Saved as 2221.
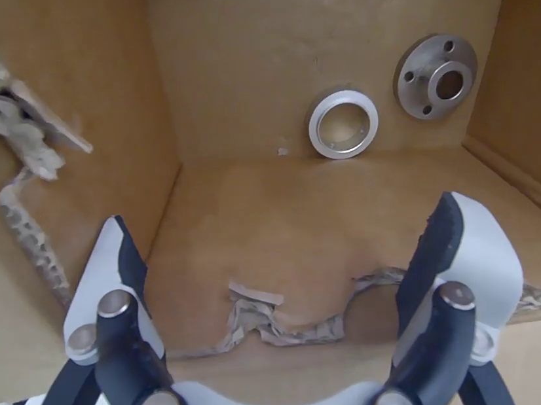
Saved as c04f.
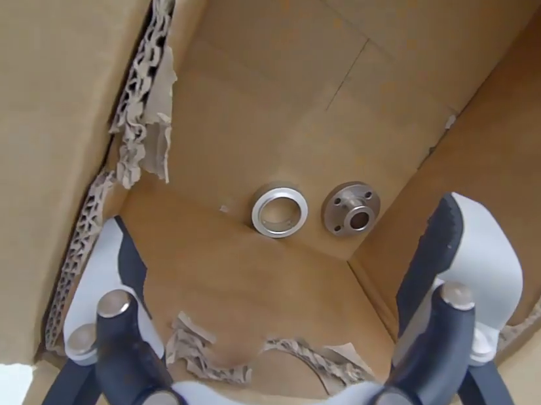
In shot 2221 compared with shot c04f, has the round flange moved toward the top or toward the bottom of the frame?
toward the top
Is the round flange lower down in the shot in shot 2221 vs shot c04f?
no
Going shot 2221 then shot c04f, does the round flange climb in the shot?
no
